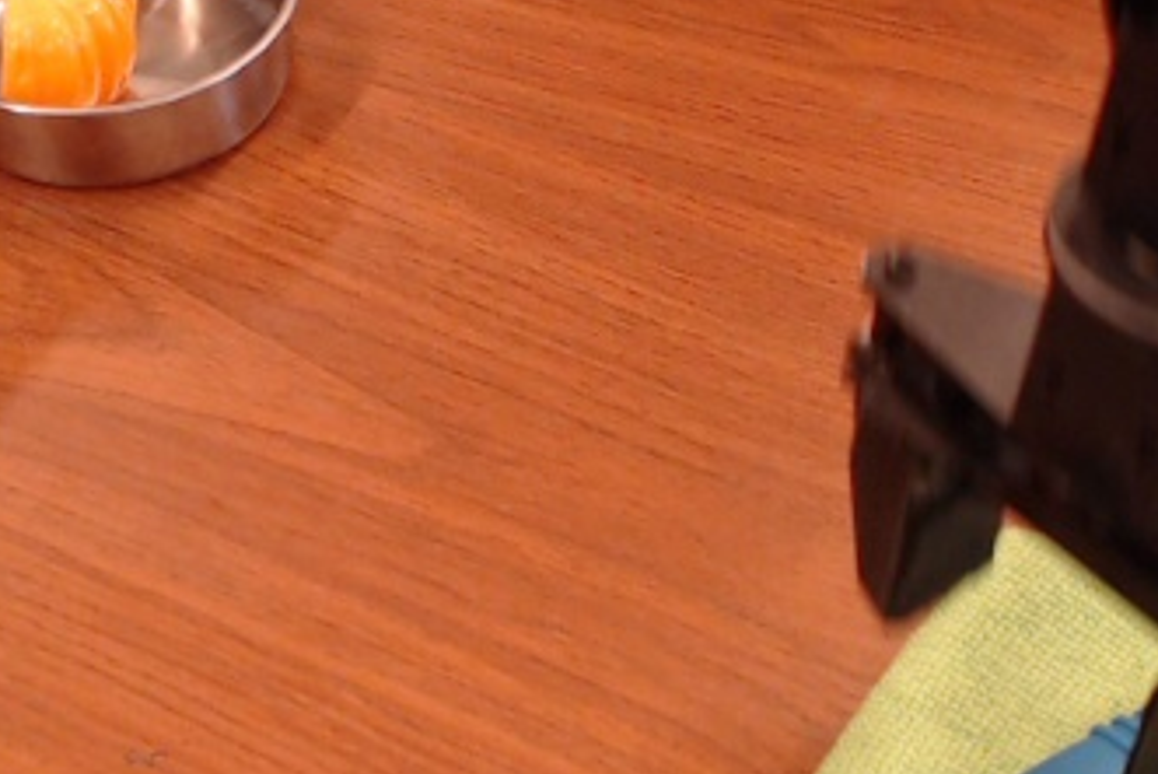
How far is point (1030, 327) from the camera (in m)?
0.329
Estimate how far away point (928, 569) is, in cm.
36.4
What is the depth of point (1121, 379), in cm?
29.2
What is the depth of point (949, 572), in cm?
37.3
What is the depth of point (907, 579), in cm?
36.1
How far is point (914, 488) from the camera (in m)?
0.340
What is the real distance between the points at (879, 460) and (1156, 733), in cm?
5.9
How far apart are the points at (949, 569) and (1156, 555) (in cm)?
5.5
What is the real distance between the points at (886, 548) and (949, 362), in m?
0.045
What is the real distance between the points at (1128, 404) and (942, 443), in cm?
4.7
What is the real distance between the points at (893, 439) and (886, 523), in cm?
2.1
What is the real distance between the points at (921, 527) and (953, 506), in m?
0.008
